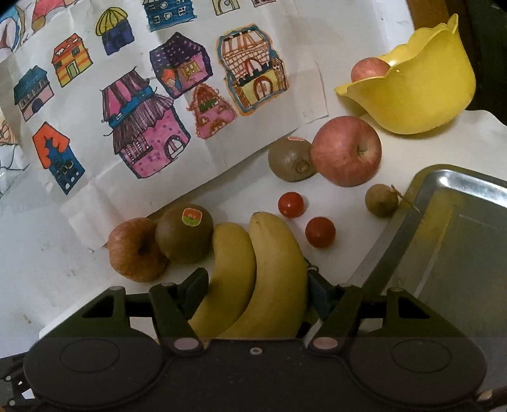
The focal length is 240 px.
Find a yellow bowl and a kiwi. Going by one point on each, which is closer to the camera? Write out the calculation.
Yellow bowl: pixel (428, 85), depth ≈ 16.1 cm
Kiwi: pixel (183, 232), depth ≈ 20.6 cm
Depths: 16.1 < 20.6
Closer: yellow bowl
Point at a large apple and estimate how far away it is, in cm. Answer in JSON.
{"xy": [345, 153], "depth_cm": 19.4}
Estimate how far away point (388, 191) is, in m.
0.173
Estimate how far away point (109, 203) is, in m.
0.227
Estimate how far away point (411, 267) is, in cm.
14.2
